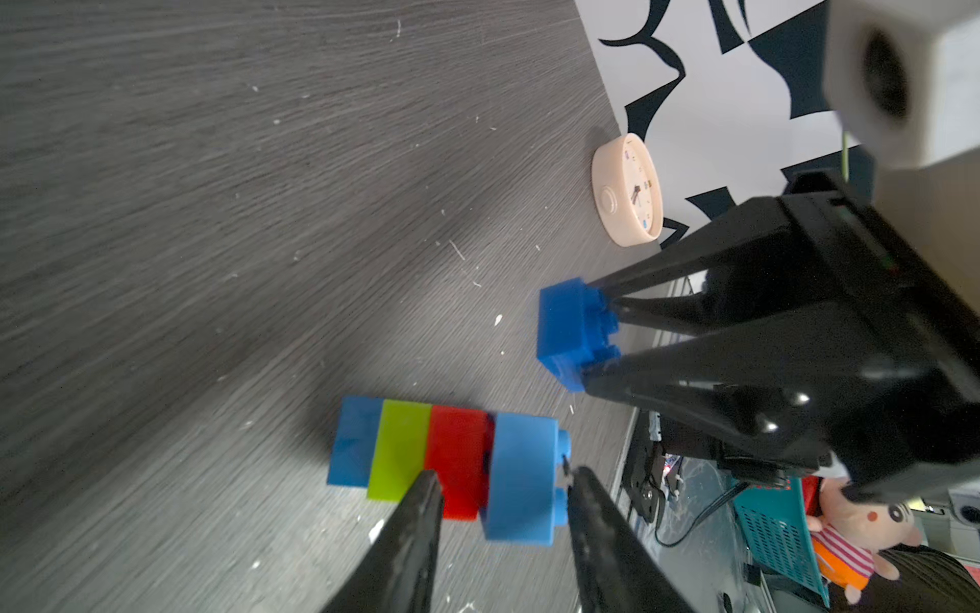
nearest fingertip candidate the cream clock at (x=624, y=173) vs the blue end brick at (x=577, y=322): the blue end brick
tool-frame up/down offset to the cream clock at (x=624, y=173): up 29 mm
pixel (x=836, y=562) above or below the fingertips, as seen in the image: below
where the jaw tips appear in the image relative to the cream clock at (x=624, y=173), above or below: below
